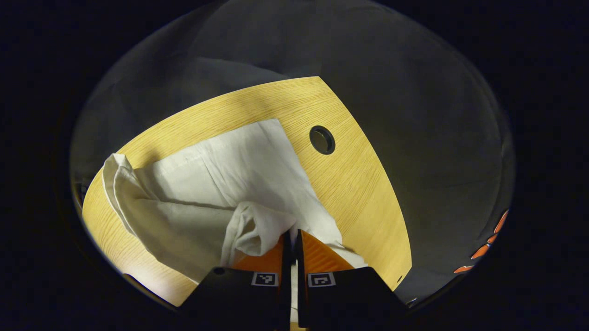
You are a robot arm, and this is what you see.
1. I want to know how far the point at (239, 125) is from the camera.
19.8 centimeters
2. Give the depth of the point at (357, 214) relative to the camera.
26.4 centimeters
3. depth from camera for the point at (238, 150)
17.9 centimeters
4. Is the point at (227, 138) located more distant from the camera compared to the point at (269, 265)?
yep
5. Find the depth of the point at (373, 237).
27.9 centimeters
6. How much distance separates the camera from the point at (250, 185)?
17.1 centimeters
